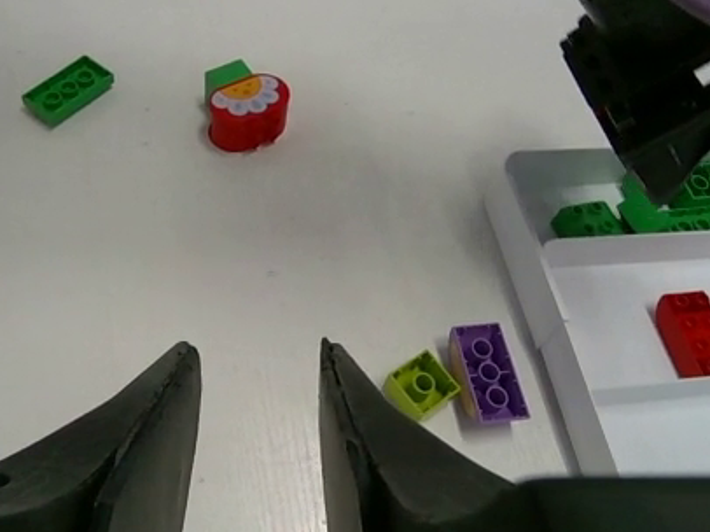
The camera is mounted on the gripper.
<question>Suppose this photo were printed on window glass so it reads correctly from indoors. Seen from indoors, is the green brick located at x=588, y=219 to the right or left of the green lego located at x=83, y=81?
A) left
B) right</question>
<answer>B)</answer>
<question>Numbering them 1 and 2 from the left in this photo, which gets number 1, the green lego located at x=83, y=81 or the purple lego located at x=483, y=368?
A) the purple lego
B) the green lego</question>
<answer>B)</answer>
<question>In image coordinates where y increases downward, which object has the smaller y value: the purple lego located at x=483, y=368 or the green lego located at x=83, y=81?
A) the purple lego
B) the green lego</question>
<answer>B)</answer>
